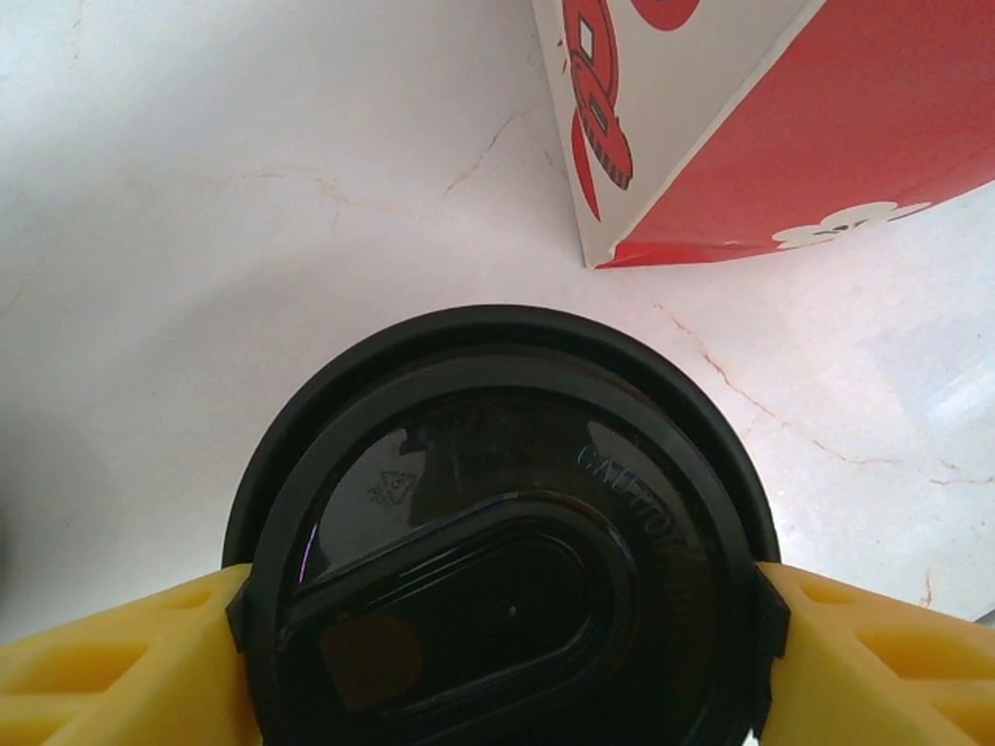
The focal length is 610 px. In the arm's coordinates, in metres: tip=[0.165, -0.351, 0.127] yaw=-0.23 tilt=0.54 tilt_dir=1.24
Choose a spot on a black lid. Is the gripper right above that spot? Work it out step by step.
Black lid: at (502, 521)
Where the gripper would land: (508, 599)
Error right in the image ≈ -0.001 m
Error up in the image ≈ 0.013 m
Image right, in the arm's axes = (cos(yaw), sin(yaw)) = (cos(-0.23), sin(-0.23)) = (0.974, -0.228)
Image up, in the arm's axes = (-sin(yaw), cos(yaw)) = (0.228, 0.974)
Move = error right × image right + error up × image up = -0.001 × (0.974, -0.228) + 0.013 × (0.228, 0.974) = (0.002, 0.013) m
New position = tip + move = (0.165, -0.351) + (0.002, 0.013) = (0.167, -0.338) m
Length of the move = √(0.002² + 0.013²) = 0.013 m
Lined up (within 0.02 m)? 0.013 < 0.02, so yes
